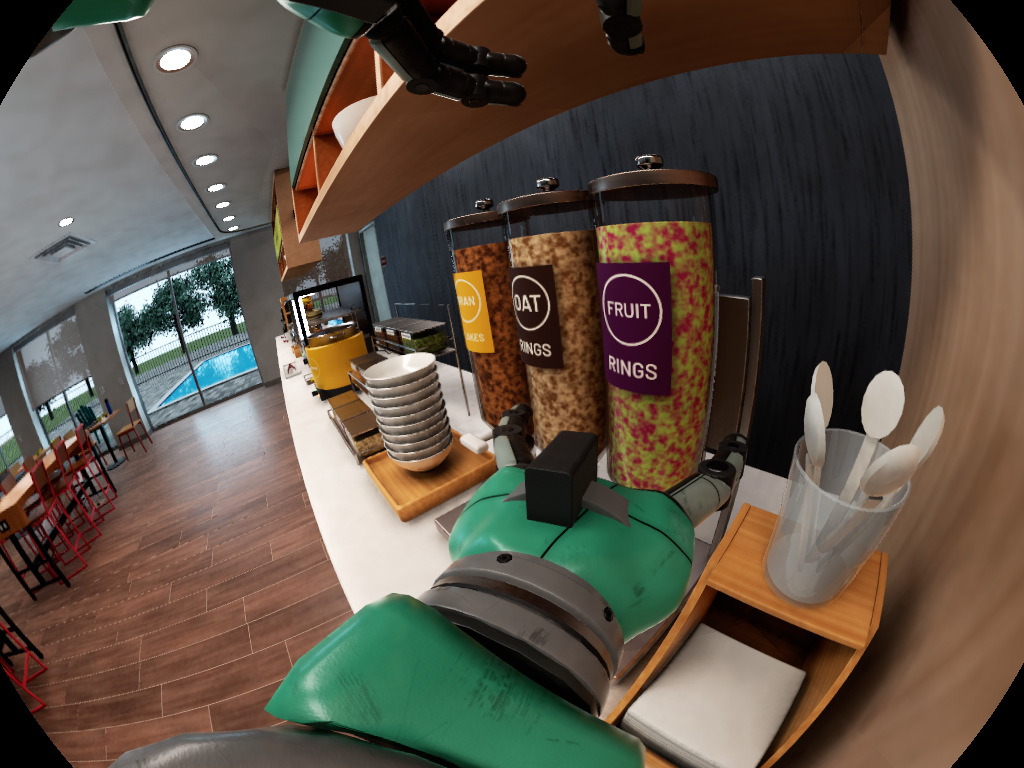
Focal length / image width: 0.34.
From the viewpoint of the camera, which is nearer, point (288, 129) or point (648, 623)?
point (648, 623)

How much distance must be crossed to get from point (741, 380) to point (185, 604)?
2.724 m

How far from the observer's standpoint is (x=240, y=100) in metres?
1.012

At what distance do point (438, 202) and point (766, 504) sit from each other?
146.95 inches

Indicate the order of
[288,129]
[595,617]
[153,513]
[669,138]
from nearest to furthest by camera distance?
1. [595,617]
2. [288,129]
3. [669,138]
4. [153,513]

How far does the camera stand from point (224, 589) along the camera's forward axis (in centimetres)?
133.6

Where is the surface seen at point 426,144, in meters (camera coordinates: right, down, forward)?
(-0.183, -0.511, 0.615)

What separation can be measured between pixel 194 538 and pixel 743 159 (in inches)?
166.14

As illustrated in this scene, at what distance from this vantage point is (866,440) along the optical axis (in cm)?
15.3

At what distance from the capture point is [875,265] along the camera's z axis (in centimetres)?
86.3

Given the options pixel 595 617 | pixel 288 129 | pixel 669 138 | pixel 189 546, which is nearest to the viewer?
pixel 595 617

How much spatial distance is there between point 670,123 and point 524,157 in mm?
1180

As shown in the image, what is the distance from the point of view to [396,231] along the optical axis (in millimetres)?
4335

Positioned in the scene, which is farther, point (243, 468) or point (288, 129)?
point (243, 468)

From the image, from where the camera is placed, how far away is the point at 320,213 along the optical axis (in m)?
0.991

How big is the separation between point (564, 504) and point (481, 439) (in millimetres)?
427

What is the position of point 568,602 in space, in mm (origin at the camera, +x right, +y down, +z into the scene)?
(13, 50, 69)

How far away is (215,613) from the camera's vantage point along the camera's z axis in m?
1.159

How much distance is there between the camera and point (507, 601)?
6.6 cm

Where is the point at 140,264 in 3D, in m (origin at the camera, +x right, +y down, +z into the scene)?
(-5.793, -1.863, 3.018)

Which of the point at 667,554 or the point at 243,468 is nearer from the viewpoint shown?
the point at 667,554

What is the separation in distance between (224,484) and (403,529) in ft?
10.286

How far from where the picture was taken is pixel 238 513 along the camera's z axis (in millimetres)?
2032
